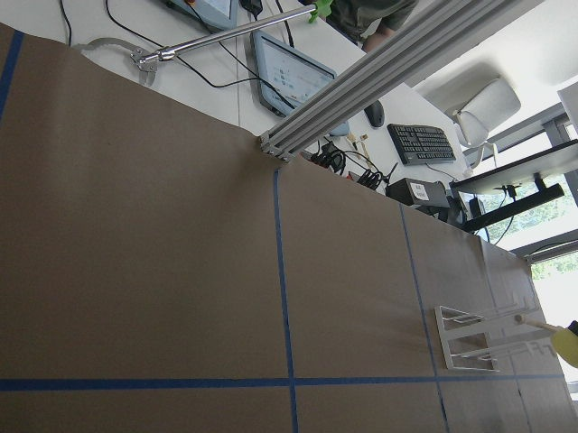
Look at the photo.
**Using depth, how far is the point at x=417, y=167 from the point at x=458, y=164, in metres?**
0.377

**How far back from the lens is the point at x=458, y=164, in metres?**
1.688

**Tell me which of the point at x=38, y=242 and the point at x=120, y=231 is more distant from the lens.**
point at x=120, y=231

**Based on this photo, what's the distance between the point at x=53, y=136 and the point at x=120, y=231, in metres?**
0.132

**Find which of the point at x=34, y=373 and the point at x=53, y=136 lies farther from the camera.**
point at x=53, y=136

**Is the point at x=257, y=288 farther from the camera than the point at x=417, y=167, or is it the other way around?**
point at x=417, y=167

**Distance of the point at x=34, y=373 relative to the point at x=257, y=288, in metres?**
0.293

